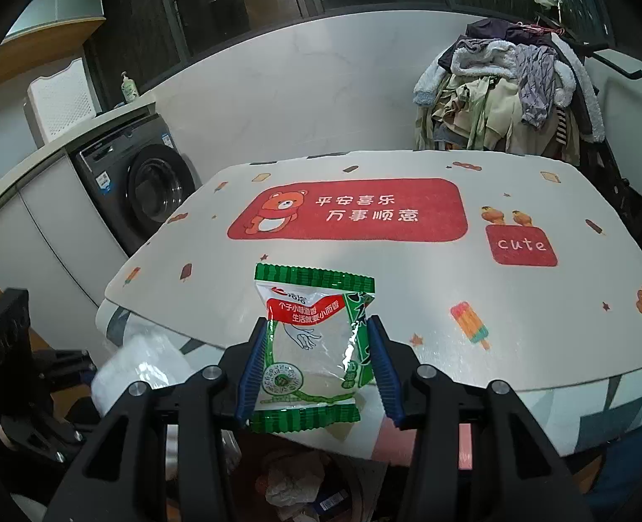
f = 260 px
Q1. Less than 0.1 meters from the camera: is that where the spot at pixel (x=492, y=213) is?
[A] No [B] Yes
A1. [A] No

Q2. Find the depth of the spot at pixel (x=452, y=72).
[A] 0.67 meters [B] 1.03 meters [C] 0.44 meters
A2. [A] 0.67 meters

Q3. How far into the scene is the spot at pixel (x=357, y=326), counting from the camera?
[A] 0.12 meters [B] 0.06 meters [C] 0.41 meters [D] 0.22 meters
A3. [A] 0.12 meters

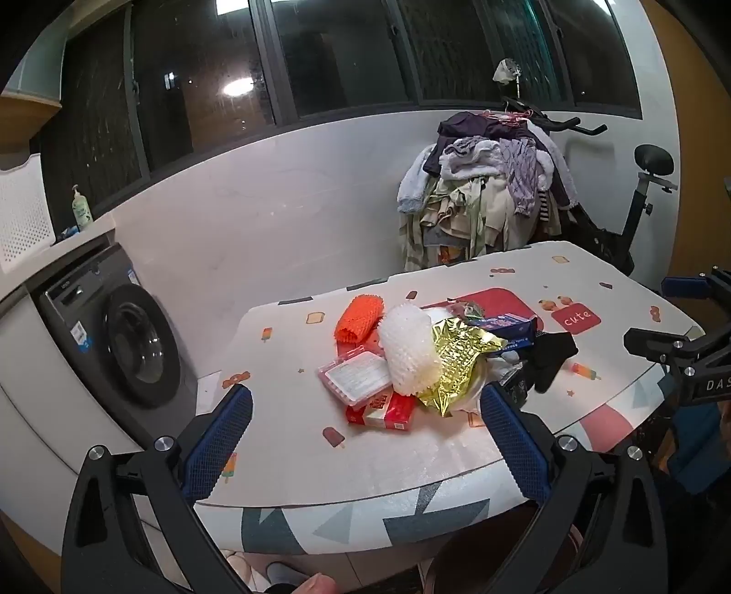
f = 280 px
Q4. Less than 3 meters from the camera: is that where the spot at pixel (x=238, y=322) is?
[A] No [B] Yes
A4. [B] Yes

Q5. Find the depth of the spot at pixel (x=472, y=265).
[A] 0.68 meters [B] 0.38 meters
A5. [A] 0.68 meters

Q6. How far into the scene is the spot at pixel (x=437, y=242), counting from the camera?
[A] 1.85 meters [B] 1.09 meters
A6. [B] 1.09 meters

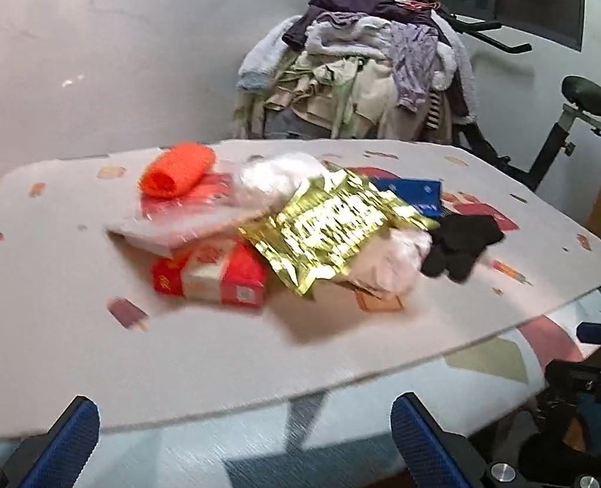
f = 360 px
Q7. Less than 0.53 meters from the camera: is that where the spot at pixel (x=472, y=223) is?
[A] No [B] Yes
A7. [B] Yes

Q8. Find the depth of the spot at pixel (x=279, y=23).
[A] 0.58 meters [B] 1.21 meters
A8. [B] 1.21 meters

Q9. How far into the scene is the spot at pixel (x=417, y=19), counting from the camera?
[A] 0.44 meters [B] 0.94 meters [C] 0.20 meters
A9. [B] 0.94 meters

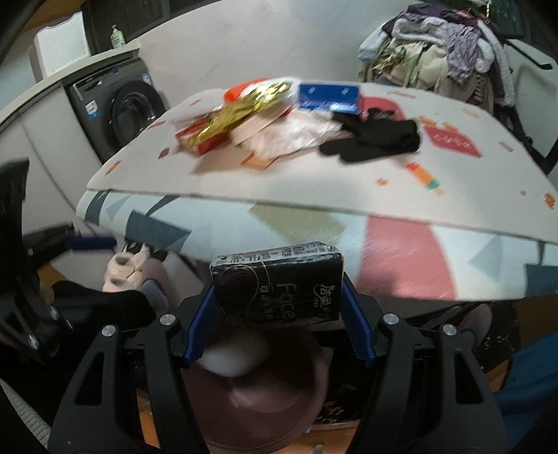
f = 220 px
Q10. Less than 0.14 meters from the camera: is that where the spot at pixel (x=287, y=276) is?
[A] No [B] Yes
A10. [B] Yes

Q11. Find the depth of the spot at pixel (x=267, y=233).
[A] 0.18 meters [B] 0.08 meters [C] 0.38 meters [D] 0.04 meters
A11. [A] 0.18 meters

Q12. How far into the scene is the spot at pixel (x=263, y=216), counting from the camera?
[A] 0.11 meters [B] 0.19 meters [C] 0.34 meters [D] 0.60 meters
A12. [B] 0.19 meters

